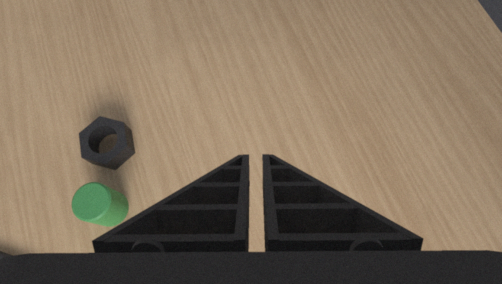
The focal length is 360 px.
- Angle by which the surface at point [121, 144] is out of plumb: 90 degrees
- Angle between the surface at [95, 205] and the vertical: 90 degrees
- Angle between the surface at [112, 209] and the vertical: 0 degrees
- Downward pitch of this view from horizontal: 71 degrees
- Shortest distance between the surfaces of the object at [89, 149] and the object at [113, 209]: 0.6 inches
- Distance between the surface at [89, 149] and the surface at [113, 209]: 2.0 inches
